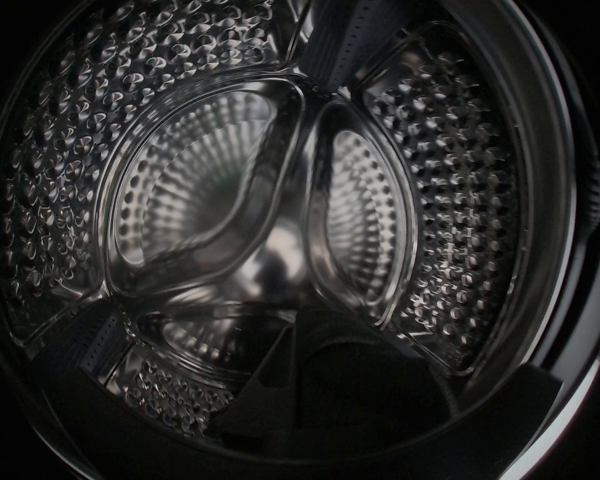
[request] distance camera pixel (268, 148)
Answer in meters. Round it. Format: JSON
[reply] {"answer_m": 0.17}
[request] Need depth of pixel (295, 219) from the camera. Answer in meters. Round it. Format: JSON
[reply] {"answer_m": 0.18}
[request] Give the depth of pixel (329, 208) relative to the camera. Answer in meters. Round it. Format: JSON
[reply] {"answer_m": 0.20}
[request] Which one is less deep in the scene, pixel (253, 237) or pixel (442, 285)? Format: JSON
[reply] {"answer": "pixel (253, 237)"}
